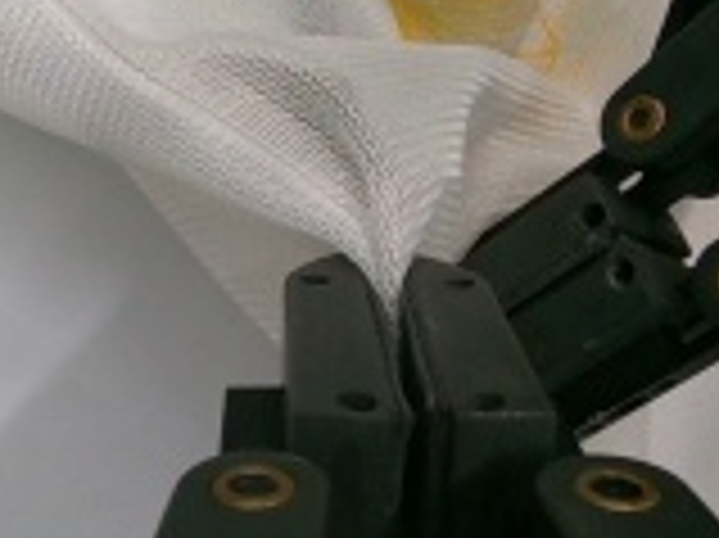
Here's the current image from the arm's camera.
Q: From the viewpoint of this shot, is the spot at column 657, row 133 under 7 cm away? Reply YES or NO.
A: NO
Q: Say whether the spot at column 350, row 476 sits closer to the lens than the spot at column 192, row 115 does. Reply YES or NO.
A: YES
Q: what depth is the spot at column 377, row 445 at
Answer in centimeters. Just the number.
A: 7.8
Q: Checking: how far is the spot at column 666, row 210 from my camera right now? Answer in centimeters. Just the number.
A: 10.9
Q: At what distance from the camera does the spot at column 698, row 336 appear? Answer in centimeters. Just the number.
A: 10.5
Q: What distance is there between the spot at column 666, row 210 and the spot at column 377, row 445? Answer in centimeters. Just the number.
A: 4.9
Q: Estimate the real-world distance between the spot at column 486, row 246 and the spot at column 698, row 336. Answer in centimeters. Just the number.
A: 2.4
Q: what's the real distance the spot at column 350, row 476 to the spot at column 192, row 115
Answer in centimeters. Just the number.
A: 4.7
